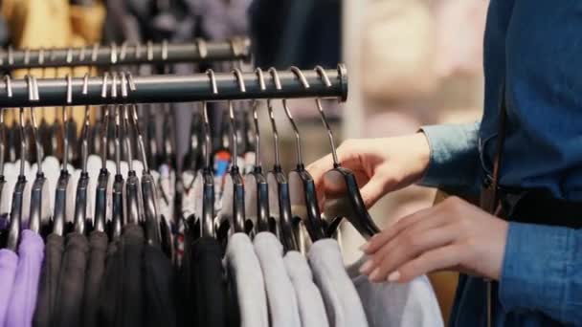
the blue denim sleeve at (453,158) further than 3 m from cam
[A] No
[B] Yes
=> A
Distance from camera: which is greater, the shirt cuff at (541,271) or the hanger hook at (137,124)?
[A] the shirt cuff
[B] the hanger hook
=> B
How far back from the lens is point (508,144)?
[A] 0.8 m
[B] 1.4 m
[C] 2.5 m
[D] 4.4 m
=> B
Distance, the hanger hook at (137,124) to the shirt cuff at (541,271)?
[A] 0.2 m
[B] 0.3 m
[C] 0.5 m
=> C
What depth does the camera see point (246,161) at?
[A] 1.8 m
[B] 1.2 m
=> A
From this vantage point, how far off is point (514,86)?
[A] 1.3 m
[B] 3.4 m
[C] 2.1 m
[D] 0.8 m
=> A
